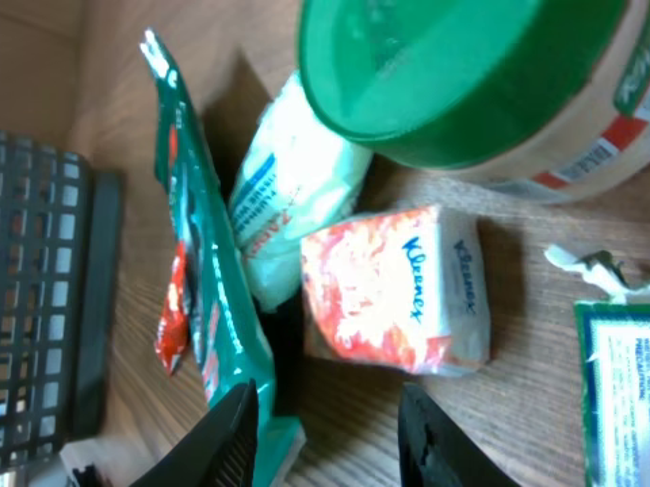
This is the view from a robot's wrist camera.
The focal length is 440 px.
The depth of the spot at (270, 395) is 15.5cm.
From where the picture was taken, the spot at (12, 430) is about 43.2cm away.
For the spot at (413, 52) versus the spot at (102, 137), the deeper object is the spot at (102, 137).
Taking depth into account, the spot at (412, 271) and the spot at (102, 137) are 59.5cm apart.
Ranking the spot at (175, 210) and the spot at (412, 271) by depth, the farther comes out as the spot at (175, 210).
